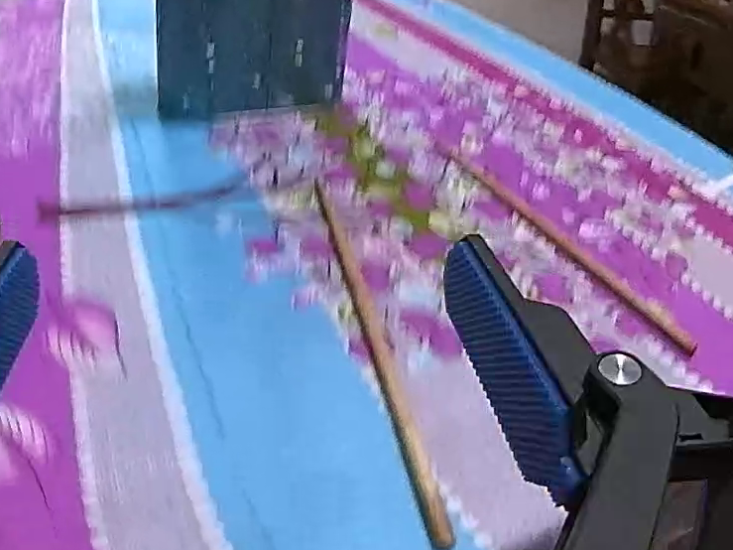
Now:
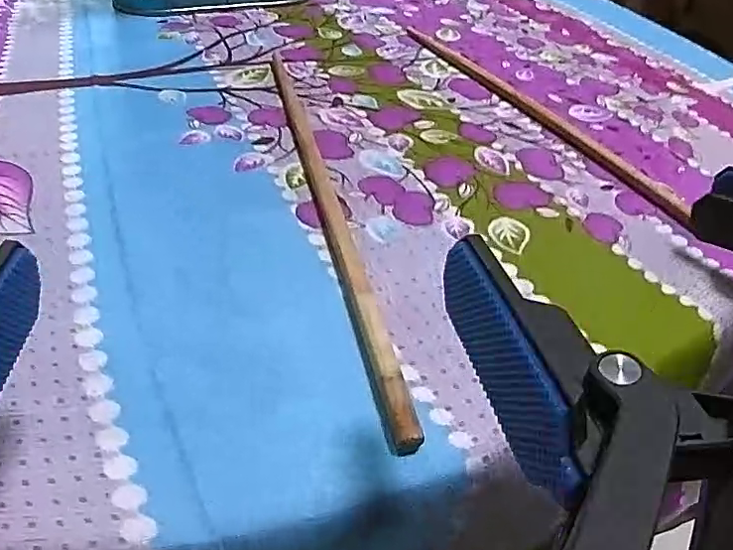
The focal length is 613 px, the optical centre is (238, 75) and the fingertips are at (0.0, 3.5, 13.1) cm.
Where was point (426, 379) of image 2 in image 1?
[457, 493]
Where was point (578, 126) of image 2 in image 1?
[588, 248]
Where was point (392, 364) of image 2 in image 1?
[432, 485]
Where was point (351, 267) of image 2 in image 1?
[398, 399]
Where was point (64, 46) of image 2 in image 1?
[118, 160]
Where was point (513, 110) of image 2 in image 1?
[530, 232]
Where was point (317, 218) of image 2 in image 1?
[367, 353]
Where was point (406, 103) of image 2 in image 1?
[436, 230]
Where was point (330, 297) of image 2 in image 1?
[381, 429]
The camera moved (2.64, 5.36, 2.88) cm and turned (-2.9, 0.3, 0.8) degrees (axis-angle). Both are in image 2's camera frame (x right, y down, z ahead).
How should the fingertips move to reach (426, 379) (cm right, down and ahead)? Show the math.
Match in image 1: (457, 493)
Lens distortion: too large to triangulate
Estimated depth ≈ 14.4 cm
Right of the camera ≈ 5.0 cm
Down from the camera ≈ 8.1 cm
From the fingertips = (right, down, depth) - fingertips = (5.0, 8.1, 14.4) - (0.0, 3.5, 13.1) = (5.0, 4.6, 1.3) cm
Between the fingers? no
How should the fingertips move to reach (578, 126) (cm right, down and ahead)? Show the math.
Match in image 1: (588, 248)
Lens distortion: too large to triangulate
Estimated depth ≈ 27.6 cm
Right of the camera ≈ 17.3 cm
Down from the camera ≈ 2.6 cm
From the fingertips = (right, down, depth) - fingertips = (17.3, 2.6, 27.6) - (0.0, 3.5, 13.1) = (17.3, -0.9, 14.5) cm
Between the fingers? no
